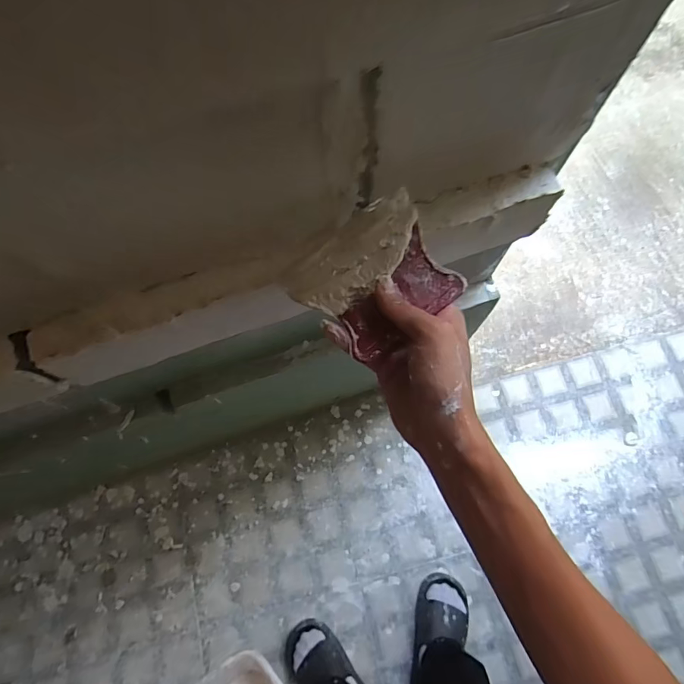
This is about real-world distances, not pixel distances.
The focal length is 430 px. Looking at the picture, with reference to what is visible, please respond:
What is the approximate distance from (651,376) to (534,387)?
0.324 m

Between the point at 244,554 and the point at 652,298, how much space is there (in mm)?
1353

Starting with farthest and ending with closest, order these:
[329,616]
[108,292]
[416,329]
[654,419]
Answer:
1. [654,419]
2. [329,616]
3. [108,292]
4. [416,329]

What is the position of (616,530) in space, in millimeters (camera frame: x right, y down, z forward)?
(702, 481, 1104)

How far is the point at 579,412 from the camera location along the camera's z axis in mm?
1186

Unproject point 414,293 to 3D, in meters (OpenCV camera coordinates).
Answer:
(0.054, -0.037, 0.324)

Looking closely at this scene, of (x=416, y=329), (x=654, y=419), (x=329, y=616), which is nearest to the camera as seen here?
(x=416, y=329)

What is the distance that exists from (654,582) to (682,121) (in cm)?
139.2

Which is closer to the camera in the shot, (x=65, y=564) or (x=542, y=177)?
(x=542, y=177)

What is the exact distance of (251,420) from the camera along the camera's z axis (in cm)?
118.8

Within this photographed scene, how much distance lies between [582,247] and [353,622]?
1225 mm

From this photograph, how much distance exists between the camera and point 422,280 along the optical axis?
1.067 ft

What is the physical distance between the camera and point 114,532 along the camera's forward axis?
1.117 m

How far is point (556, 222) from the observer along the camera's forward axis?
1330mm

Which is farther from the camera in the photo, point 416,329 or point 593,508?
point 593,508

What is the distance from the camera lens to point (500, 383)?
121.5 centimetres

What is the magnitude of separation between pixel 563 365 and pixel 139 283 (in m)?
1.165

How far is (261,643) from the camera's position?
103.3 centimetres

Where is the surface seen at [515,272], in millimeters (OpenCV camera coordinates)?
(522, -209, 1303)

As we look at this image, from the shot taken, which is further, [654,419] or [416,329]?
[654,419]

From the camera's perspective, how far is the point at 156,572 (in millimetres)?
1089

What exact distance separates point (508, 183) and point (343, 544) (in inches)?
38.60

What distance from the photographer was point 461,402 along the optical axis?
27.5cm
